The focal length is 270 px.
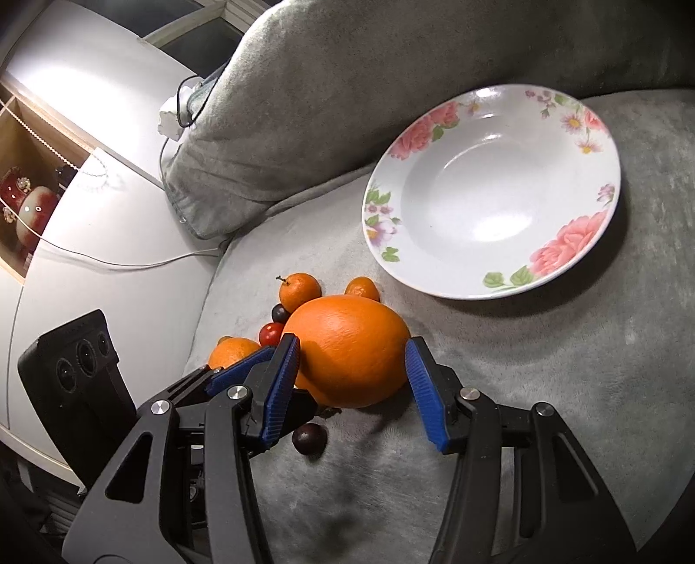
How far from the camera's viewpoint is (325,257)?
0.255 m

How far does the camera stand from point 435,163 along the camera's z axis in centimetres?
19.2

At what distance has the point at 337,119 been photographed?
219mm

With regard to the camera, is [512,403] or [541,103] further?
[541,103]

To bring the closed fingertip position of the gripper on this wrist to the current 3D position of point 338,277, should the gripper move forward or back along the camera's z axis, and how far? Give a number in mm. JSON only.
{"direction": "forward", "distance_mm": 99}

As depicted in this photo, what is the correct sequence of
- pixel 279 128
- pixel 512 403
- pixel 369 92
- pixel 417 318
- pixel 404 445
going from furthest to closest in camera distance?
pixel 279 128
pixel 369 92
pixel 417 318
pixel 404 445
pixel 512 403

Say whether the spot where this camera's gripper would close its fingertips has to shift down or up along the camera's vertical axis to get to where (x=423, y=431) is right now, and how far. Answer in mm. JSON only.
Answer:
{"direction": "down", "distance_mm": 46}

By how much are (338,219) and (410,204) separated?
99 millimetres

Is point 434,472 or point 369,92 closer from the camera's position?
point 434,472

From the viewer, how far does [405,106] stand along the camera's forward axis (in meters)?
0.194

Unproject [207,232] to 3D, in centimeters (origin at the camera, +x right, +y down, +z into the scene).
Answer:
(-25.6, -7.6, 43.3)

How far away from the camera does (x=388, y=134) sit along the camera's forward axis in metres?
0.229

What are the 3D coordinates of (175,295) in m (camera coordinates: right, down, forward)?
(-0.335, 0.041, 0.436)

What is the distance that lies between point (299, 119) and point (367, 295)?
182 millimetres

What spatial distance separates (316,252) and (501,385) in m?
0.212

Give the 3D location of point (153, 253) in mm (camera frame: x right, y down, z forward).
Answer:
(-374, -39, 410)

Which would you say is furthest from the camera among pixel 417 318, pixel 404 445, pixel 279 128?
pixel 279 128

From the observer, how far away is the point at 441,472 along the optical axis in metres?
0.099

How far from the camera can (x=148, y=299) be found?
1.290 feet

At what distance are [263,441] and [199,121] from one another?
0.338 meters

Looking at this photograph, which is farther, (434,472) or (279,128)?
(279,128)

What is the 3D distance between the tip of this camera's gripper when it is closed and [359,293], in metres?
0.056

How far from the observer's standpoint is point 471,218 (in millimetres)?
158

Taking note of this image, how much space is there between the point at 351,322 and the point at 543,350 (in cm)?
9.5

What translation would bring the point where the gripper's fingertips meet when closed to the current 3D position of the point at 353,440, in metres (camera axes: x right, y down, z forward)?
(0.002, 0.066, 0.013)

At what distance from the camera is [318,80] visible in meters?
0.181

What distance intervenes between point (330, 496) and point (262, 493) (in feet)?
0.269
